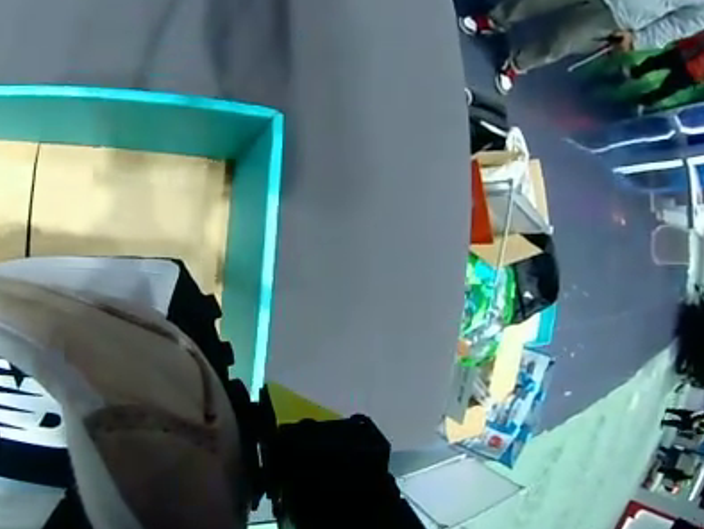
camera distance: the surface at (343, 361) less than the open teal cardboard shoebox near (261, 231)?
No.
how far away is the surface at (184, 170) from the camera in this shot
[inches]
13.7 inches.
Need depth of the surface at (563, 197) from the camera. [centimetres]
191.1 centimetres.
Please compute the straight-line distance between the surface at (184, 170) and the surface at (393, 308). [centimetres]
30.4 centimetres.
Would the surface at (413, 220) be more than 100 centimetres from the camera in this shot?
No.
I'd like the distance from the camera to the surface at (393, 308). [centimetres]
48.8 centimetres.
